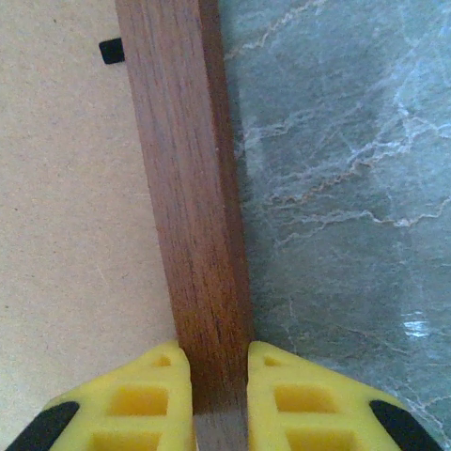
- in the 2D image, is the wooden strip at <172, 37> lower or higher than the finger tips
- higher
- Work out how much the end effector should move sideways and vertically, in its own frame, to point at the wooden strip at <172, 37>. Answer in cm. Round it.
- 1 centimetre to the left, 7 centimetres up
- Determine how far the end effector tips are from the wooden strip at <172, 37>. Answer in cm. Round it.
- 7 centimetres
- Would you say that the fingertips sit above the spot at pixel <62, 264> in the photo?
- no
